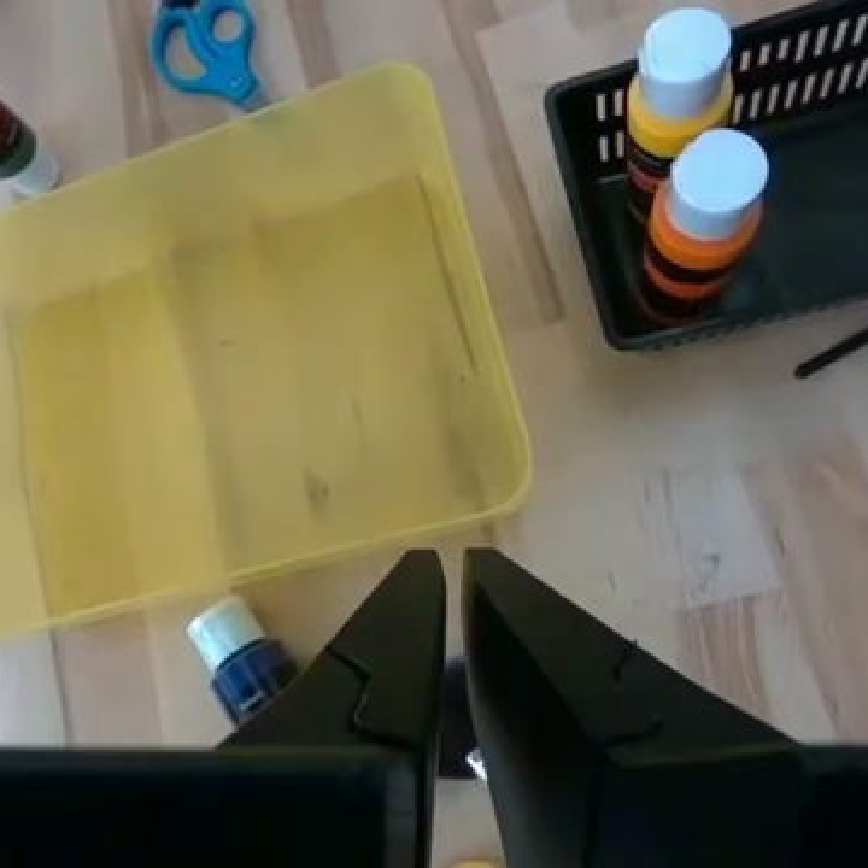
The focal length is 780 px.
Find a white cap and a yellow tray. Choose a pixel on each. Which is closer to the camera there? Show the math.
White cap: pixel (688, 44), depth ≈ 24.0 cm
Yellow tray: pixel (210, 401), depth ≈ 37.2 cm
Depths: 24.0 < 37.2
Closer: white cap
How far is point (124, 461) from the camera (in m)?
0.378
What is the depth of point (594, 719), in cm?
6.2
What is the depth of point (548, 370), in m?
0.334
